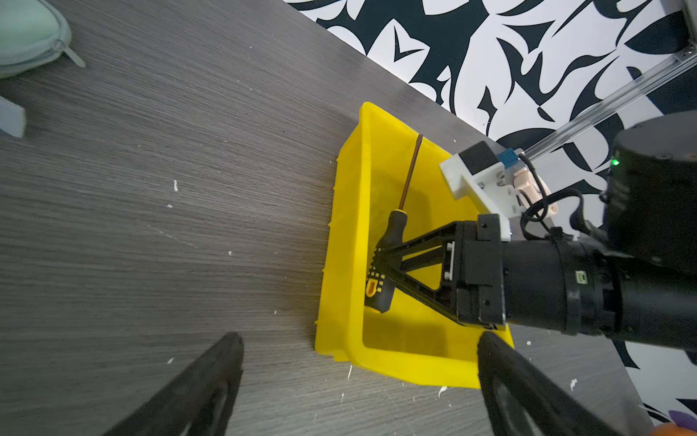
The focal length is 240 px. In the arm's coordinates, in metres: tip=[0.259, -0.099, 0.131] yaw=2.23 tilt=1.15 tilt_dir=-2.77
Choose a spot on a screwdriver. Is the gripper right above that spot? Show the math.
Screwdriver: at (378, 283)
Where the gripper would land: (264, 372)
Offset right in the picture ≈ 0.073 m
Offset up in the picture ≈ 0.058 m
Picture right, in the arm's axes = (cos(yaw), sin(yaw)) = (cos(2.23), sin(2.23)) = (-0.612, 0.790)
Picture up, in the arm's axes = (-sin(yaw), cos(yaw)) = (-0.790, -0.612)
Move = offset right · picture right + offset up · picture up = 0.073 · (-0.612, 0.790) + 0.058 · (-0.790, -0.612) = (-0.090, 0.022) m
Target = tip + move = (0.259, -0.099) + (-0.090, 0.022) = (0.169, -0.077) m
Length of the move = √((-0.090)² + 0.022²) = 0.093 m
Lined up (within 0.02 m)? 0.093 ≥ 0.02, so no
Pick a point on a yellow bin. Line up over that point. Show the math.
Yellow bin: at (407, 342)
Where the gripper would land: (264, 372)
Offset right in the picture ≈ 0.141 m
Offset up in the picture ≈ 0.026 m
Picture right, in the arm's axes = (cos(yaw), sin(yaw)) = (cos(2.23), sin(2.23)) = (-0.612, 0.790)
Picture up, in the arm's axes = (-sin(yaw), cos(yaw)) = (-0.790, -0.612)
Move = offset right · picture right + offset up · picture up = 0.141 · (-0.612, 0.790) + 0.026 · (-0.790, -0.612) = (-0.107, 0.095) m
Target = tip + move = (0.259, -0.099) + (-0.107, 0.095) = (0.152, -0.004) m
Length of the move = √((-0.107)² + 0.095²) = 0.143 m
Already lined up (within 0.02 m)? 0.143 ≥ 0.02, so no
